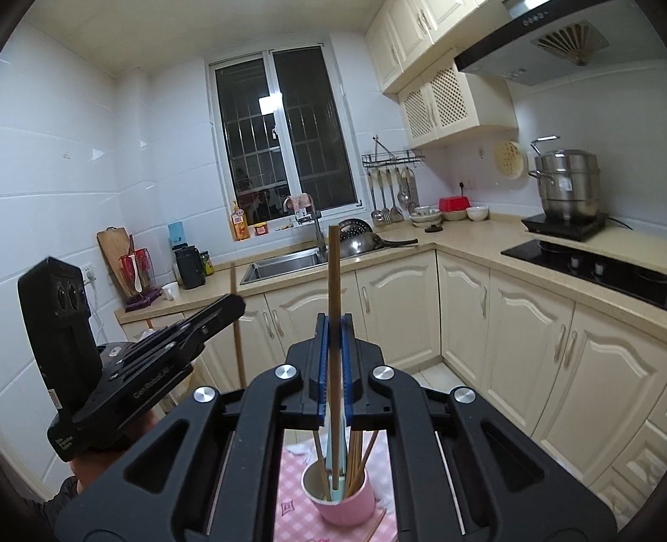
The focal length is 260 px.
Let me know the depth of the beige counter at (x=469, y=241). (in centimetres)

112.2 cm.

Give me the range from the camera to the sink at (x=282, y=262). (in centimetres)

150.7 cm.

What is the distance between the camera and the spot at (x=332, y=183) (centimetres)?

173.1 cm.

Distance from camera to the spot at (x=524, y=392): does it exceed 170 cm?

No.

